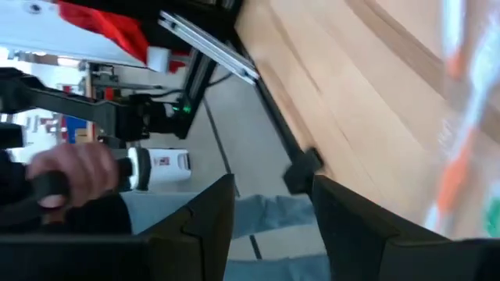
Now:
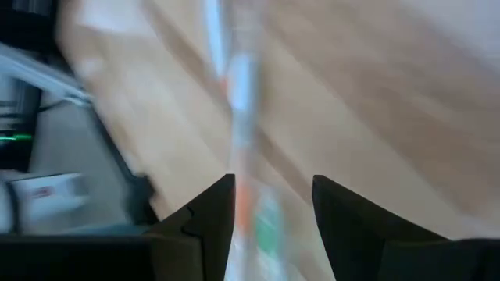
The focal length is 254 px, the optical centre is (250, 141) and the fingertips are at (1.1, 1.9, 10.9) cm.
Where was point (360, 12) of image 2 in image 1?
out of view
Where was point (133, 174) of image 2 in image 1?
[301, 149]
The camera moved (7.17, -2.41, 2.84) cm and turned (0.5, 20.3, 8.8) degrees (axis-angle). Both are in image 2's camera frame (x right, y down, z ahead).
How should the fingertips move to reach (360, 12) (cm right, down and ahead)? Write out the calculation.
In image 1: out of view, so can't triangulate
Estimated depth ≈ 11.6 cm
Right of the camera = (x - centre x) × depth / focal length = (360 - 250) × 11.6 / 254 = 5.0 cm
Down from the camera = (y - centre y) × depth / focal length = (12 - 141) × 11.6 / 254 = -5.9 cm
Offset = (right, down, depth) - fingertips = (5.0, -5.9, 11.6) - (1.1, 1.9, 10.9) = (3.9, -7.8, 0.7) cm
Between the fingers? no
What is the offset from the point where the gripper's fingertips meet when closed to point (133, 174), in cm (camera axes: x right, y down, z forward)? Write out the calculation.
In image 1: (301, 149)
Lens distortion: small
Without the rotation = (301, 149) rotated by (-0.5, -20.3, -8.8) degrees = (211, 150)
Disparity in x = 211 - 133 = 78 px
Pixels from centre = 211 - 250 = -39 px
Depth = (focal length × move right - pixels from centre × move ahead) / disparity = (254 × 7.17 - (-39) × 2.84) / 78 = (1821.18 - (-110.76)) / 78 = 1931.94 / 78 = 24.8 cm
Right of the camera = (x - centre x) × depth / focal length = (133 - 250) × 24.8 / 254 = -11.4 cm
Down from the camera = (y - centre y) × depth / focal length = (174 - 141) × 24.8 / 254 = 3.2 cm
Offset = (right, down, depth) - fingertips = (-11.4, 3.2, 24.8) - (1.1, 1.9, 10.9) = (-12.5, 1.3, 13.9) cm
Between the fingers? no
